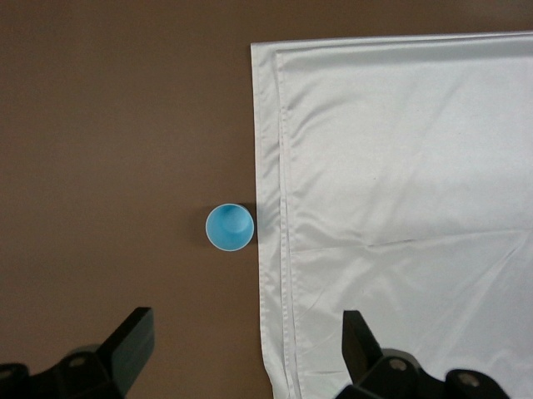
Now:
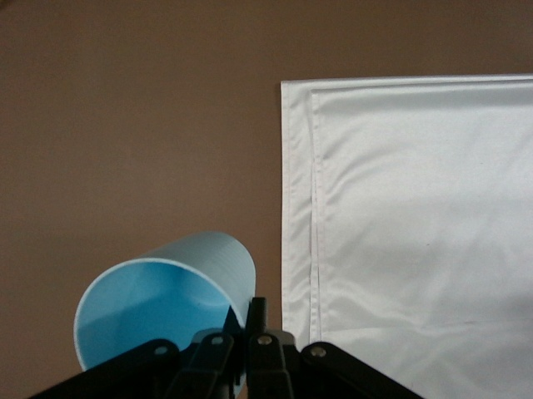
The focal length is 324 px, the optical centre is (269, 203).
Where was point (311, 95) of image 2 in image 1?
[276, 54]
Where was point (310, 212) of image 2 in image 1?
[278, 154]
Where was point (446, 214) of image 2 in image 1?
[389, 153]
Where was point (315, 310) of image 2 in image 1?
[284, 234]
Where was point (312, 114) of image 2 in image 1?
[277, 71]
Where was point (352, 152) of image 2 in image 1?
[312, 103]
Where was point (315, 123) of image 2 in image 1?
[280, 79]
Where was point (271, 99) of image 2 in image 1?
[243, 59]
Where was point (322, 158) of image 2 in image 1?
[287, 108]
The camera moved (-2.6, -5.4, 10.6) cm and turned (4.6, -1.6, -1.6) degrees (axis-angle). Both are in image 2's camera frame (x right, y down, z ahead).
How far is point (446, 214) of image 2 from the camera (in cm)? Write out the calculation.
Match in image 1: (389, 153)
Lens distortion: small
Corrected for the turn = (389, 153) rotated by (-4.6, 1.6, 1.6) degrees = (399, 182)
Disparity in x = 399 - 446 = -47 px
Pixels from centre = 399 - 269 = 130 px
Depth = (focal length * move right - pixels from centre * move ahead) / disparity = (324 * (-2.6) - 130 * 10.6) / (-47) = (-842.4 - 1378) / (-47) = -2220.4 / (-47) = 47.2 cm
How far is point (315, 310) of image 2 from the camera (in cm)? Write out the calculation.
Match in image 1: (284, 234)
Lens distortion: small
Corrected for the turn = (284, 234) rotated by (-4.6, 1.6, 1.6) degrees = (292, 261)
Disparity in y = 261 - 310 = -49 px
Pixels from centre = 261 - 203 = 58 px
Depth = (focal length * move down - pixels from centre * move ahead) / disparity = (324 * (-5.4) - 58 * 10.6) / (-49) = (-1749.6 - 614.8) / (-49) = -2364.4 / (-49) = 48.3 cm
